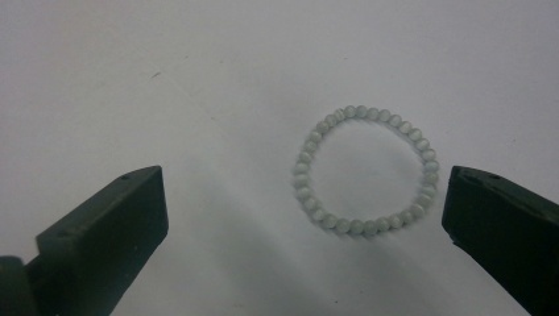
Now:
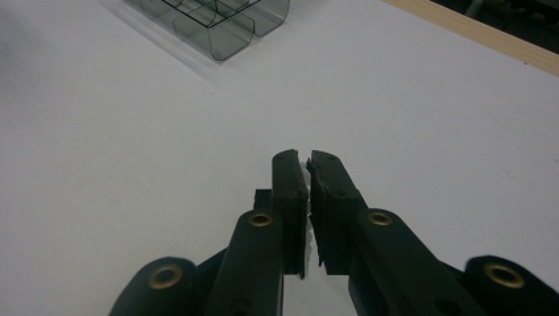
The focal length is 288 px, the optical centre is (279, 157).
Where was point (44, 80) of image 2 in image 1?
out of view
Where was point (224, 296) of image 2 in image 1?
on the gripper
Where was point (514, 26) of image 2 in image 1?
out of view
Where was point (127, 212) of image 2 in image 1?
[43, 24]
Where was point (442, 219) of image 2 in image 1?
[439, 32]
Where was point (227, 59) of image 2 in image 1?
out of view
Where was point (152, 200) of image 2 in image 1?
[75, 12]
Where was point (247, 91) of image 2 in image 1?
out of view
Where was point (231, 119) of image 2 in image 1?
out of view
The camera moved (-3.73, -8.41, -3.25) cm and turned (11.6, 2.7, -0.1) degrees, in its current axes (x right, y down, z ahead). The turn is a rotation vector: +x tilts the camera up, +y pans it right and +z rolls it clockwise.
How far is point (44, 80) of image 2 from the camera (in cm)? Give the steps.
In image 1: out of view, so can't triangulate
Depth ≈ 27.7 cm
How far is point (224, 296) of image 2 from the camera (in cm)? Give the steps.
In image 1: it moves with the camera, so can't triangulate
Depth ≈ 5.1 cm
